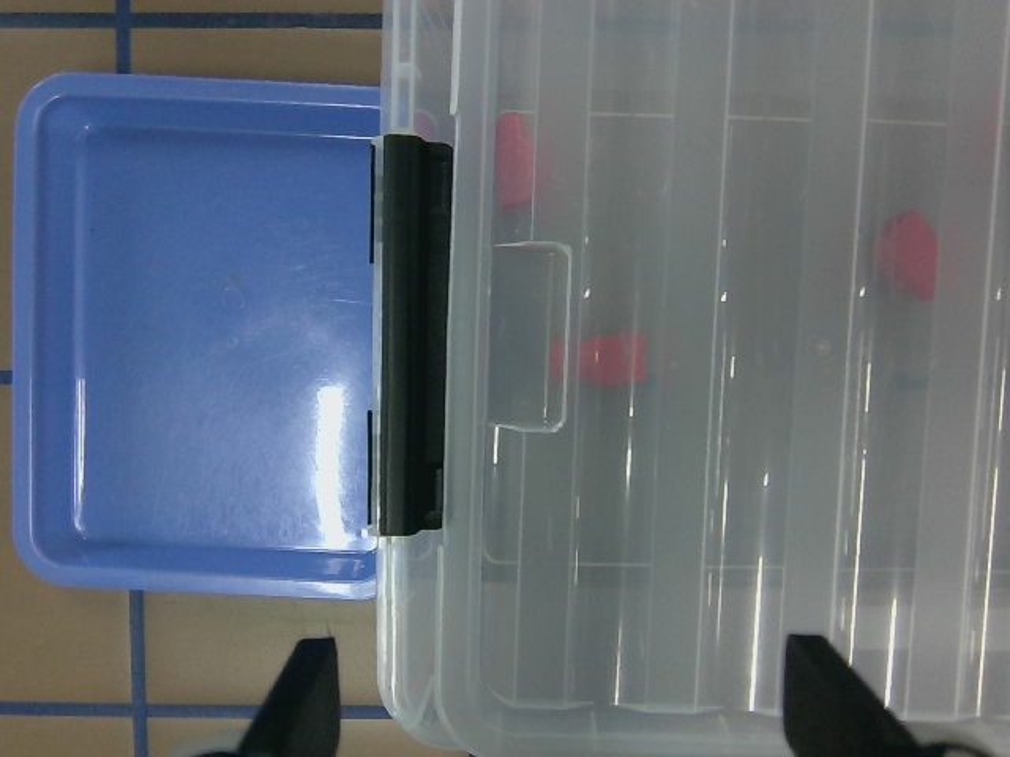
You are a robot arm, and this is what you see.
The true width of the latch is 1.2 inches.
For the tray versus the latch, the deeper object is the tray.
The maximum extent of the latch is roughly 6.9 inches.
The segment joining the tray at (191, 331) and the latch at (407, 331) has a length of 9.5 inches.
